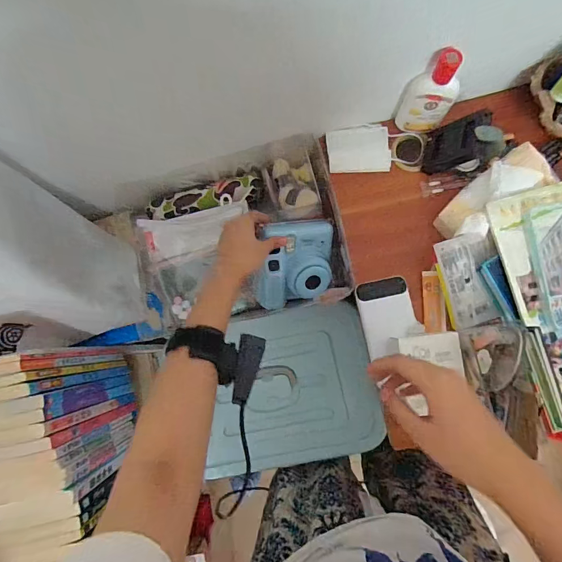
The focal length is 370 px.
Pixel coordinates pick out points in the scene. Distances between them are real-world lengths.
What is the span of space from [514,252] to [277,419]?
40.7cm

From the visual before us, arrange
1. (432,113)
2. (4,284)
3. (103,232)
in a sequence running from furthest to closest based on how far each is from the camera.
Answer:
(103,232) → (432,113) → (4,284)

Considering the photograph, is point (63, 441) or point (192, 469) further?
point (63, 441)

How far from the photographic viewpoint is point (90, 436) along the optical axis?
469mm

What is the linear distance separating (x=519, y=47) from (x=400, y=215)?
0.26 metres

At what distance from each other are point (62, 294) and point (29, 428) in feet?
0.53

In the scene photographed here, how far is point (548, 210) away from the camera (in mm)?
438

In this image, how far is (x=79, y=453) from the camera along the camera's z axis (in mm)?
444

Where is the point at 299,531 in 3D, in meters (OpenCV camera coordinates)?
(0.023, 0.307, 0.450)

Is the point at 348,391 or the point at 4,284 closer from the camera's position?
the point at 4,284

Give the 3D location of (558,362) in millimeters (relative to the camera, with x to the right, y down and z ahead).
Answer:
(343, 100, 453)

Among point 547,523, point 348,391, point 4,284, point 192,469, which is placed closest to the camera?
point 547,523

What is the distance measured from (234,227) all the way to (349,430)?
0.35m

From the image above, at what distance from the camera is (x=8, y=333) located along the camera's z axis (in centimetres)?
44.3

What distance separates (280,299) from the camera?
52.4 cm

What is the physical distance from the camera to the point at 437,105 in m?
0.45

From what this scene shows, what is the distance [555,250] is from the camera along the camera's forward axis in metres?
0.43

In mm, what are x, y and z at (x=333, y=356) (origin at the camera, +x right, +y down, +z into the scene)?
(82, 118, 575)

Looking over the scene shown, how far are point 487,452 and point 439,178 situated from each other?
358mm

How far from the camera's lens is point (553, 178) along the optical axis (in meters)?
0.45

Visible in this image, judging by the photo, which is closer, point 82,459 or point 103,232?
point 82,459

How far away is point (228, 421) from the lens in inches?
22.35

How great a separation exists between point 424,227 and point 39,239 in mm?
488
